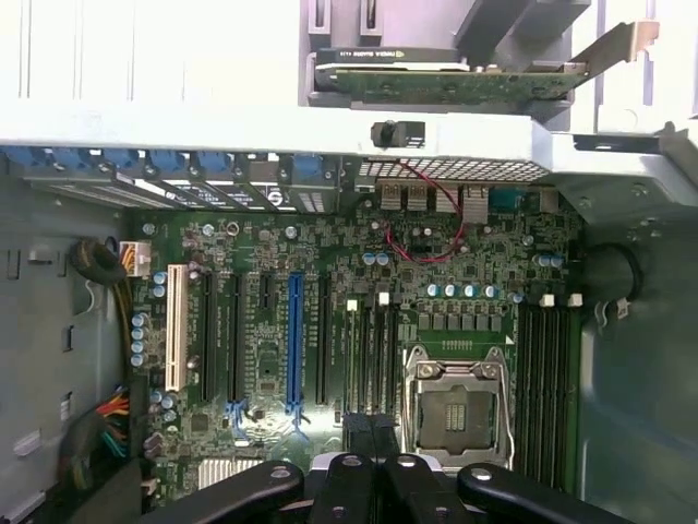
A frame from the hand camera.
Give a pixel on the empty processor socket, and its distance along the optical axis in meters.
column 459, row 408, 0.31 meters
